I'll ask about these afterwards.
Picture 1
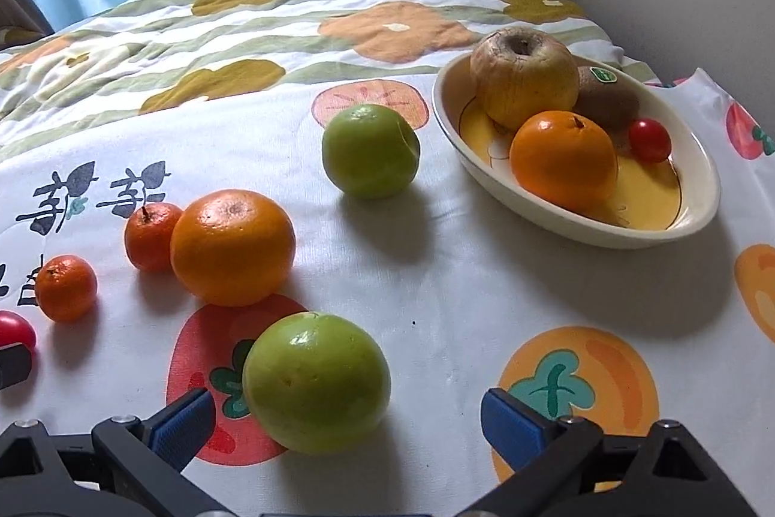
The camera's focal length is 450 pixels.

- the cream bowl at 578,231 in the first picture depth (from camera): 0.20m
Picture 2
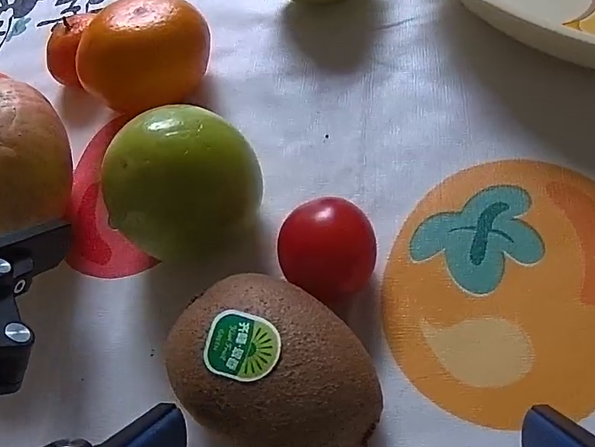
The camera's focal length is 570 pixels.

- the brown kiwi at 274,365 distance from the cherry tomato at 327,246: 0.04m
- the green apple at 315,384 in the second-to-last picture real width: 0.05m
